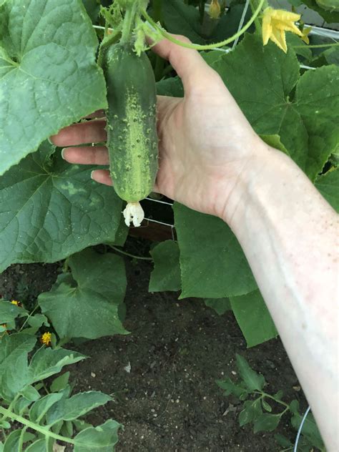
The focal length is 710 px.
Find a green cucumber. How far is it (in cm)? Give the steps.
Location: (131, 125)
Edges: (126, 45), (136, 224)
Size in the image = √((136 − 126)² + (224 − 45)²) = 179 px
Physical size ≈ 14.5 cm
Depth = focal length × physical size / size in the image = 710 × 14.5 / 179 = 57.5 cm
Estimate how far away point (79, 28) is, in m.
0.532
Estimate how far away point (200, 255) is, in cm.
71.1
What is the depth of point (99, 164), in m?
0.714
